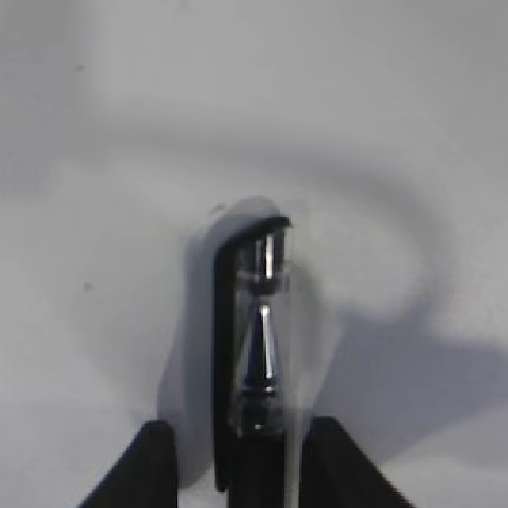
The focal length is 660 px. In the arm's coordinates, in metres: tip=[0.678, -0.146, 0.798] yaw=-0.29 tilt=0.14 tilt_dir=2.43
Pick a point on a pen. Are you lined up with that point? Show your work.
Pen: at (251, 270)
Where the gripper would land: (232, 438)
Gap right in the picture ≈ 0.003 m
Gap up in the picture ≈ 0.033 m
Picture right, in the arm's axes = (cos(yaw), sin(yaw)) = (cos(-0.29), sin(-0.29)) = (0.958, -0.286)
Picture up, in the arm's axes = (-sin(yaw), cos(yaw)) = (0.286, 0.958)
Move = gap right × picture right + gap up × picture up = 0.003 × (0.958, -0.286) + 0.033 × (0.286, 0.958) = (0.012, 0.031) m
Target = tip + move = (0.678, -0.146) + (0.012, 0.031) = (0.690, -0.115) m
Distance to move = √(0.012² + 0.031²) = 0.033 m
Lined up (within 0.02 m)? 0.033 ≥ 0.02, so no
